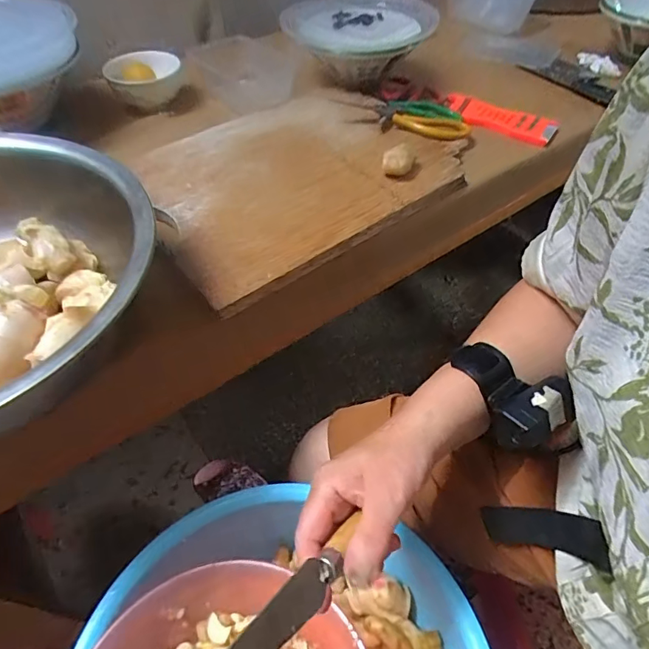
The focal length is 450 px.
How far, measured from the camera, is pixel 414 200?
21.08 inches

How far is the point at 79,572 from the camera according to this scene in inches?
39.39

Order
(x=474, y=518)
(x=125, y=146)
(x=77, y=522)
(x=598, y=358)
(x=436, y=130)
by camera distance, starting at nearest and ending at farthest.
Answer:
(x=598, y=358), (x=474, y=518), (x=436, y=130), (x=125, y=146), (x=77, y=522)

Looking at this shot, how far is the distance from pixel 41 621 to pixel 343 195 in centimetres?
69.3

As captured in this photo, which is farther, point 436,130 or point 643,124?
point 436,130

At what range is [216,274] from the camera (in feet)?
1.453

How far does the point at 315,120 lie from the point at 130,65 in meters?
0.286

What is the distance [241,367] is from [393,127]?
0.400 meters

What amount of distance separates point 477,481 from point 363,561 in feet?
0.705

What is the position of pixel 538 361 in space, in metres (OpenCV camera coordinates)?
(0.176, 0.030, 0.375)

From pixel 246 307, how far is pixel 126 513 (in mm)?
849

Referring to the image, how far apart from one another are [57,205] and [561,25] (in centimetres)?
110.2

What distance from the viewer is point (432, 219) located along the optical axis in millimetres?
569

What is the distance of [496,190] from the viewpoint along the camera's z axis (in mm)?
615

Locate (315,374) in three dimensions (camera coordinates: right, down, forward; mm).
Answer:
(-27, 143, 1311)

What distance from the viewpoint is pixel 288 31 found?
2.549 ft

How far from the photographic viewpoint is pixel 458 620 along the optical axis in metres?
0.405

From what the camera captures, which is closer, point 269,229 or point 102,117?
point 269,229

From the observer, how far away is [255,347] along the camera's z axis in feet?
1.607

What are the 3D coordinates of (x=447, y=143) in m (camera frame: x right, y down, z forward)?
(0.166, -0.244, 0.613)

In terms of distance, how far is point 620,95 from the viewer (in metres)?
0.273

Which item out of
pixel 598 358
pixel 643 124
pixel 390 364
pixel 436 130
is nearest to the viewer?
pixel 643 124
